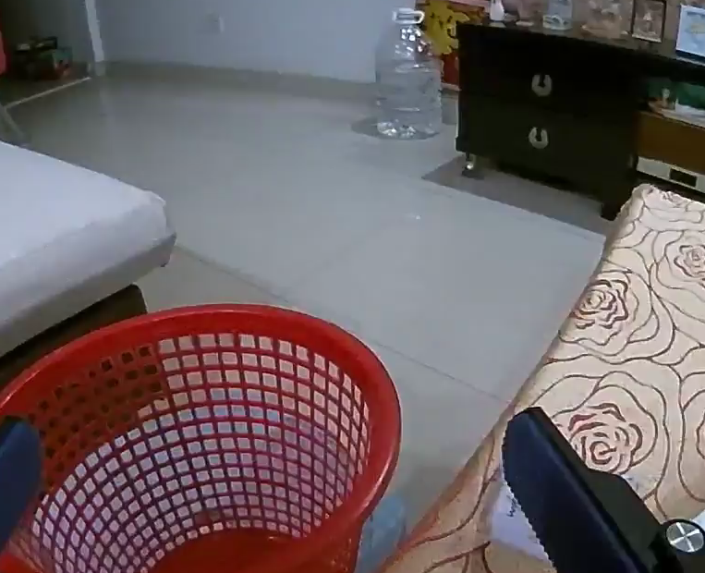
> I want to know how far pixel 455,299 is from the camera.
roughly 1.119 metres
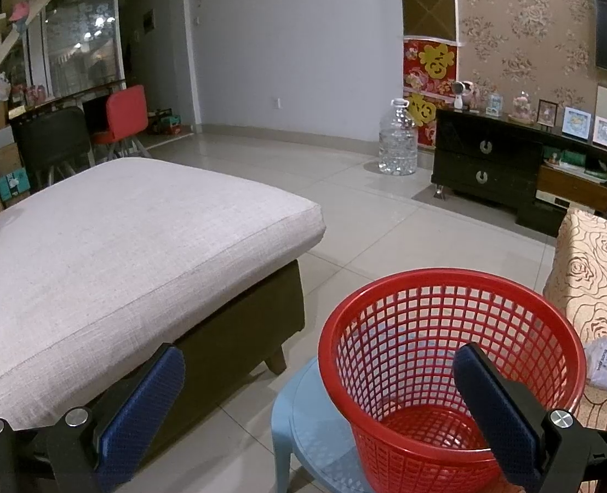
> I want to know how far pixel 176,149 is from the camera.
roughly 2.883 metres
